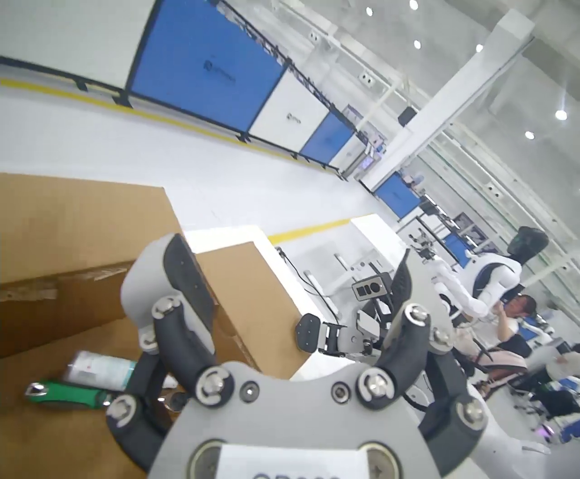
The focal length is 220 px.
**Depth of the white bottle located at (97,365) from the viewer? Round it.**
26 cm.

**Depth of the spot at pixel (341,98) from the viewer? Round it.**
583 cm.

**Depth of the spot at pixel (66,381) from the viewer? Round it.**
24 cm.

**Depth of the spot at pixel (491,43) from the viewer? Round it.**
380 cm.

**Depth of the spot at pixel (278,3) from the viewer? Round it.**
419 cm.

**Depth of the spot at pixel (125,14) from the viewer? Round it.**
138 cm.

